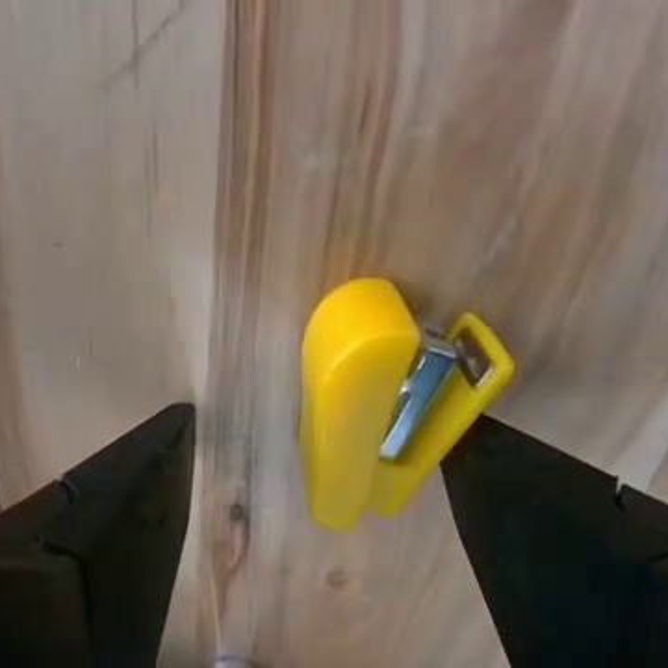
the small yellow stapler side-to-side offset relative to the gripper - right: 1.0 cm
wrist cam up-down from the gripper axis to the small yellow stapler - up: 2.0 cm
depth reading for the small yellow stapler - 8.6 cm
